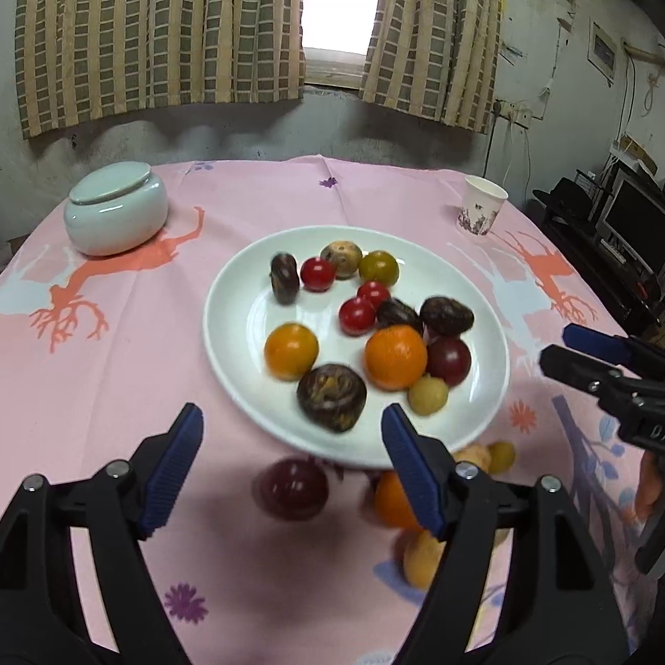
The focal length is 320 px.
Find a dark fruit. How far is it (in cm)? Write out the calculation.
Pixel: (332, 393)
Opposite edges: (301, 379), (362, 410)
Apparent size = √((362 − 301)² + (410 − 379)²) = 68 px
True size ≈ 4.4 cm
Distance = focal length × true size ÷ apparent size = 320 × 4.4 ÷ 68 = 20.7 cm
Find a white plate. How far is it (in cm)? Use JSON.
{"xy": [241, 315], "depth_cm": 26.1}
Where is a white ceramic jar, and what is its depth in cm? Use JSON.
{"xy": [116, 208], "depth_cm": 29.0}
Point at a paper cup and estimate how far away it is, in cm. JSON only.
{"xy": [483, 201], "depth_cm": 35.8}
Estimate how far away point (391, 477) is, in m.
0.155
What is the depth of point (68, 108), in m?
0.568
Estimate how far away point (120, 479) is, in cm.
6.6
